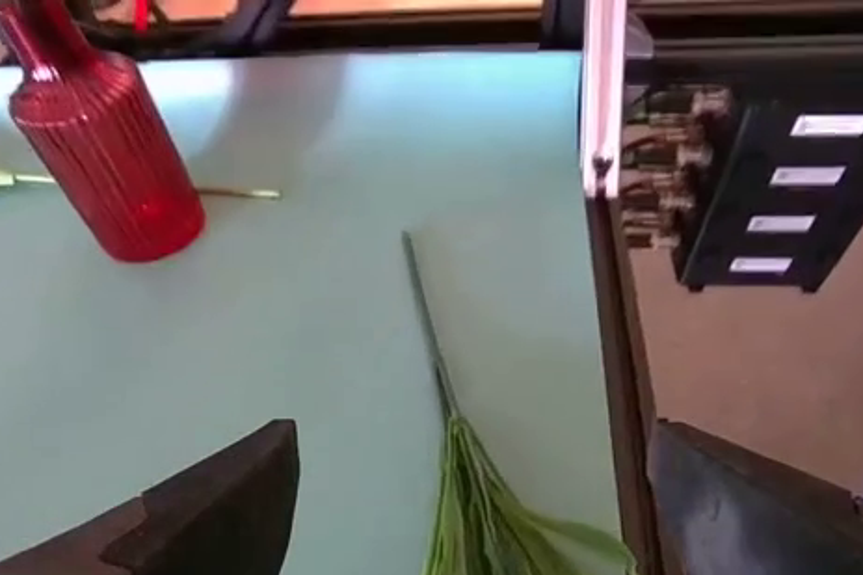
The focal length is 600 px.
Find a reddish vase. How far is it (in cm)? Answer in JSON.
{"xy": [80, 103], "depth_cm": 25.5}
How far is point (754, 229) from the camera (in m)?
0.461
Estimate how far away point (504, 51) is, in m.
0.379
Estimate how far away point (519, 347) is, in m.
0.271
